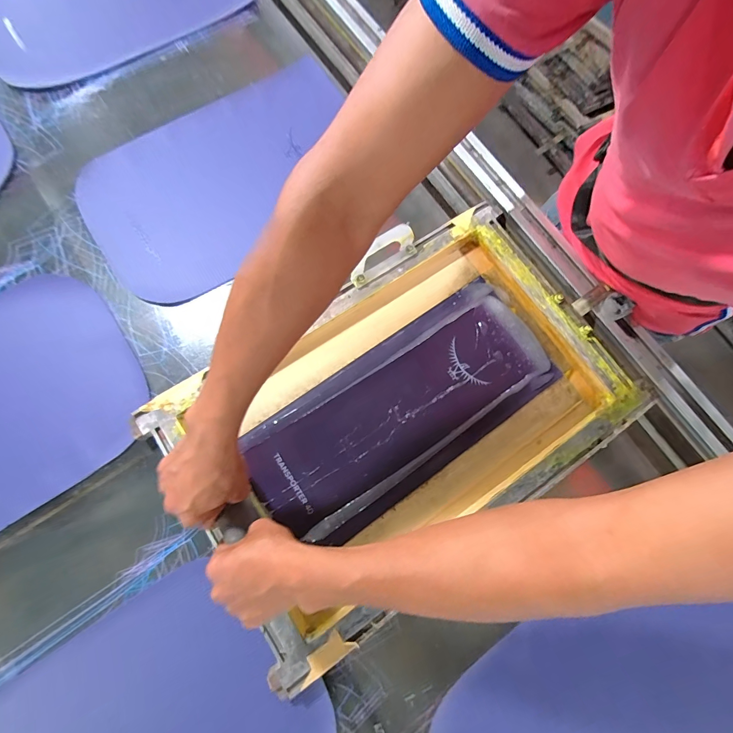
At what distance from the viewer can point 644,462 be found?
0.54 metres

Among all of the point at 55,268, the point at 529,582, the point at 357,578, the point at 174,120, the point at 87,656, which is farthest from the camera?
the point at 174,120

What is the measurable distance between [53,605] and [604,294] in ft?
2.94

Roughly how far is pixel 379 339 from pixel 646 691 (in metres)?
0.62

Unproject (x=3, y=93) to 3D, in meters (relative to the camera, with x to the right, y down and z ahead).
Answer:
(-0.613, -0.460, 0.596)

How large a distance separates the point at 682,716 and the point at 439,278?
2.288ft

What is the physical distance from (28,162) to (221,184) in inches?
12.97

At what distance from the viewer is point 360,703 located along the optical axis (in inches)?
17.74

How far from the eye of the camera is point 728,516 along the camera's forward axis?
7.46 inches

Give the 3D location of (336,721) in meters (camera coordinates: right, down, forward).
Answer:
(-0.038, 0.456, 0.442)

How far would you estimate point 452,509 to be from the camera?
0.51 metres

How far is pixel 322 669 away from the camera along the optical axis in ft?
1.41

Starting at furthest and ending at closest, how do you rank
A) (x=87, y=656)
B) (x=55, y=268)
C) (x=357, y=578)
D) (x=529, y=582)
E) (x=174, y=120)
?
(x=174, y=120) → (x=55, y=268) → (x=87, y=656) → (x=357, y=578) → (x=529, y=582)

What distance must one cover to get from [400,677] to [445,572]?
1.034 ft

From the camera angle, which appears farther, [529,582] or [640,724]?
[640,724]

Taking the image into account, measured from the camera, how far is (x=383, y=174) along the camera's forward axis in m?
0.25

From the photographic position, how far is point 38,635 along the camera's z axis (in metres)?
0.44

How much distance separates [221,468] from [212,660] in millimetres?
312

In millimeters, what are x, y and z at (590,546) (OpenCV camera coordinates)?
(152, 122, 237)

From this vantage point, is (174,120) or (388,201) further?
(174,120)

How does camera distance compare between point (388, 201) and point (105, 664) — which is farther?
point (105, 664)

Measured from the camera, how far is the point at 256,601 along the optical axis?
1.067 ft

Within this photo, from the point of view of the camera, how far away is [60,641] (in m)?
0.44
